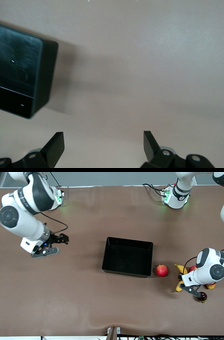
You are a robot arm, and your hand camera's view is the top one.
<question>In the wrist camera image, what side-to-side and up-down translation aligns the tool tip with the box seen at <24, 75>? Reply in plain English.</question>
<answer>Move 28.4 cm to the left and 5.6 cm up.</answer>
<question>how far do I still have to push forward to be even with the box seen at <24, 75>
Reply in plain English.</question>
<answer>30.2 cm in the pointing direction.</answer>
